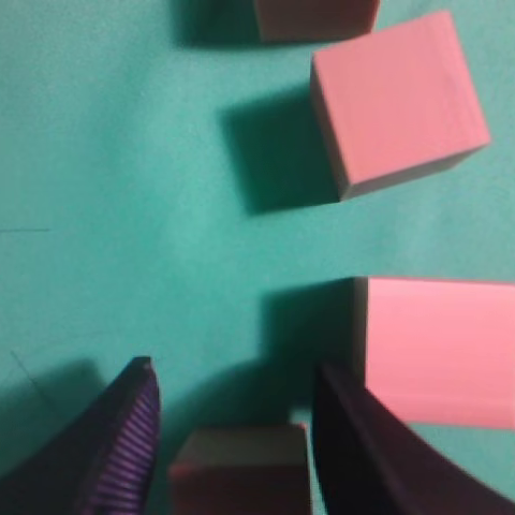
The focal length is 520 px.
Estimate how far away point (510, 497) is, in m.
0.13
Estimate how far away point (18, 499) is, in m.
0.07
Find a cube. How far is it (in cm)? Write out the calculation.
Pixel: (241, 466)
Edge pixels: (170, 477), (308, 468)
Size in pixels = sqrt((308 - 170)^2 + (477 - 468)^2) = 138 px
True size: about 2.8 cm
Distance from the camera = focal length * true size / size in pixels = 520 * 2.8 / 138 = 10.6 cm
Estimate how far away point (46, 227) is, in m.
0.15
